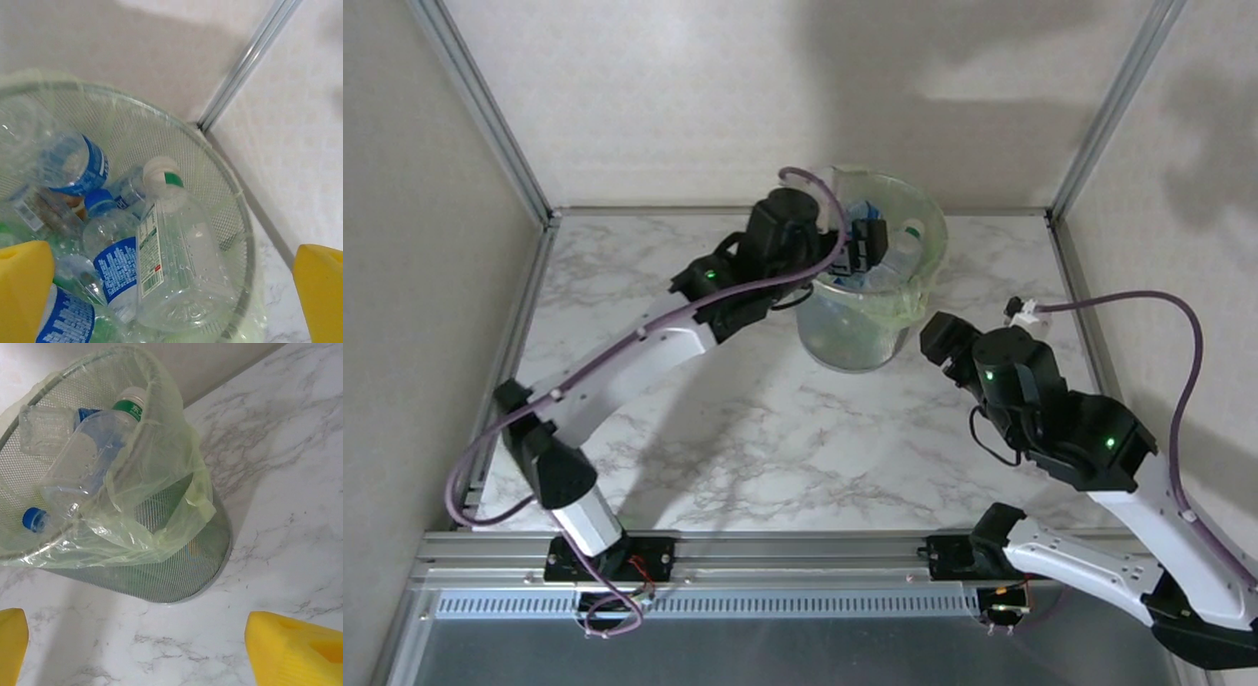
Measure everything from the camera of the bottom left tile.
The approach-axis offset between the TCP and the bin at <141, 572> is 0.187 meters.
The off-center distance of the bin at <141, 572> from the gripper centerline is 0.005 meters to the right.
